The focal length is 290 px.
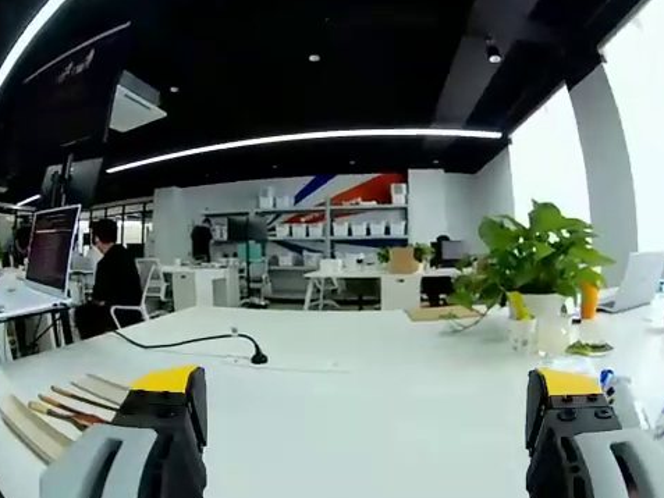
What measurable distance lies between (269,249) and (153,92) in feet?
11.772

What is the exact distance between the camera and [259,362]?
1.944 ft

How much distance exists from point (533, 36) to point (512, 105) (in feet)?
4.664

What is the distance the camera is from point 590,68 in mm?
1414

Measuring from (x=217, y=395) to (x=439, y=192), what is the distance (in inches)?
207.83

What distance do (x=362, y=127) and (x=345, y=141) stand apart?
2.498 ft

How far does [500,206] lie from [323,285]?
9.528ft

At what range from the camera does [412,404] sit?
0.398m

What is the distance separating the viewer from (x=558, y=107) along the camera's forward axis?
2.148 m

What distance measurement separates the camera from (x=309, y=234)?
212.12 inches

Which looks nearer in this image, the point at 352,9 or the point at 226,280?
the point at 352,9

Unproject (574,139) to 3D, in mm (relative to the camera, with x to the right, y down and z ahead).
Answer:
(2346, -1082, 2001)

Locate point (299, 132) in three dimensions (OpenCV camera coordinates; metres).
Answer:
(-0.459, -1.556, 3.728)

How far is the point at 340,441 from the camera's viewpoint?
31.4cm

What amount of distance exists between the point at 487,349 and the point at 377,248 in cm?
459.1

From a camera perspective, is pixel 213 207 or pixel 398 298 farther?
pixel 213 207

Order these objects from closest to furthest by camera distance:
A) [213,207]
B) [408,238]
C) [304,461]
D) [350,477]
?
[350,477] < [304,461] < [408,238] < [213,207]

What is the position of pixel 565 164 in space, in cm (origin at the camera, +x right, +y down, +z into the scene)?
(238.1, -87.1, 222.0)

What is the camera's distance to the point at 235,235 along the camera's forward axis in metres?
4.041

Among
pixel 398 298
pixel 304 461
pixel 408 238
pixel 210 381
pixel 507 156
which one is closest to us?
pixel 304 461

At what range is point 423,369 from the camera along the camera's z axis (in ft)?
1.755

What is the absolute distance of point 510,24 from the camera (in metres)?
1.482

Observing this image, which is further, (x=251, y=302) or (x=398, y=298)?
(x=251, y=302)
